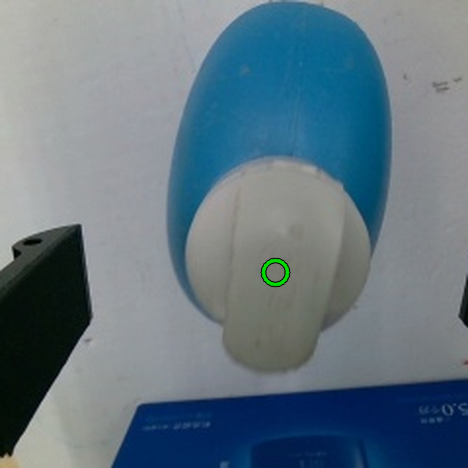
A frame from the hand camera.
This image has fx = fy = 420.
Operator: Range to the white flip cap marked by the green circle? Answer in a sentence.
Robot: Its depth is about 0.067 meters.
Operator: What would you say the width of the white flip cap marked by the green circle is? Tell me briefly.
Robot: 0.031 meters or so.
